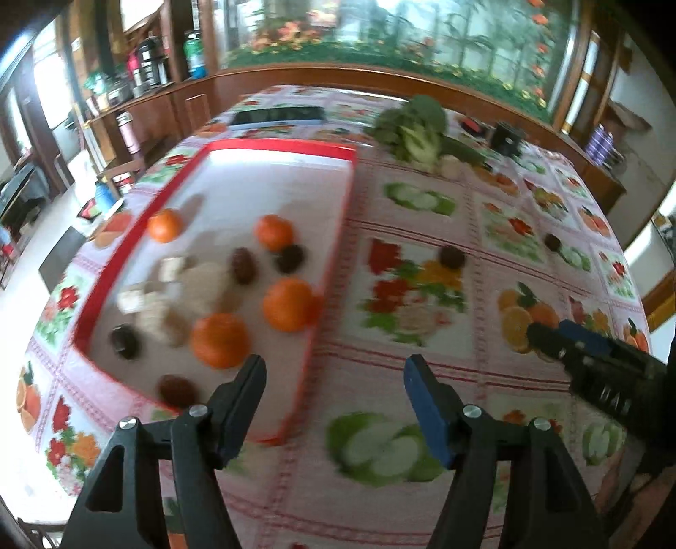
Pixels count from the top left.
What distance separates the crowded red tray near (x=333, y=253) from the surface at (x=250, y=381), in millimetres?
112 millimetres
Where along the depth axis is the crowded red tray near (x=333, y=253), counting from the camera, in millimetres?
180 millimetres
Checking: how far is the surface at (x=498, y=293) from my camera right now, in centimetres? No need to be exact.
20 centimetres
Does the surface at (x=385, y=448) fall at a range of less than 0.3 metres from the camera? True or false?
True
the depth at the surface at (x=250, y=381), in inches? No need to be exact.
4 inches
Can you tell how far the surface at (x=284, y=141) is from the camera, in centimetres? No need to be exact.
27 centimetres
